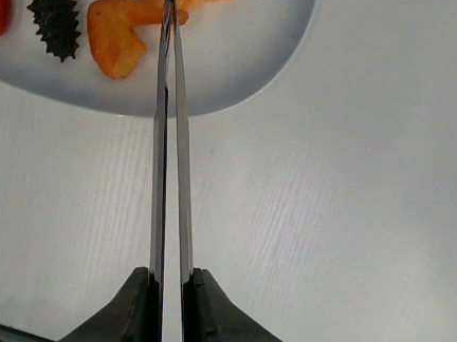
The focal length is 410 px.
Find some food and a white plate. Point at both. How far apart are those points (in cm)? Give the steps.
Food: at (116, 46), depth ≈ 27.8 cm
White plate: at (238, 41), depth ≈ 28.8 cm
Offset across the image ≈ 8.4 cm
Depth offset = 28.8 - 27.8 = 1.0 cm
Straight-line distance = √(offset across the image² + depth offset²) = √(8.4² + 1.0²) = 8.5 cm
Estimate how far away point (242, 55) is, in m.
0.287
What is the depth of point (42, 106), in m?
0.322
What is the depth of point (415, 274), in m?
0.327
